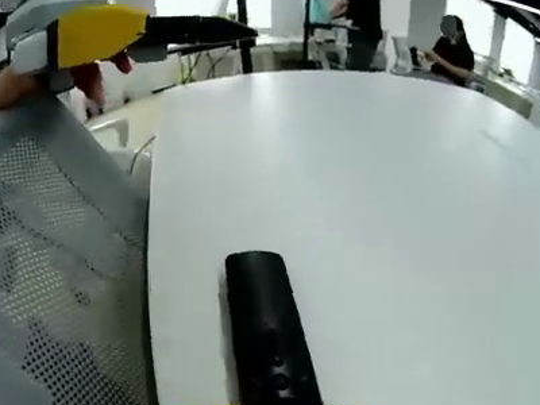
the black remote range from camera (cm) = 9.8
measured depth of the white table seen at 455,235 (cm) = 20.8
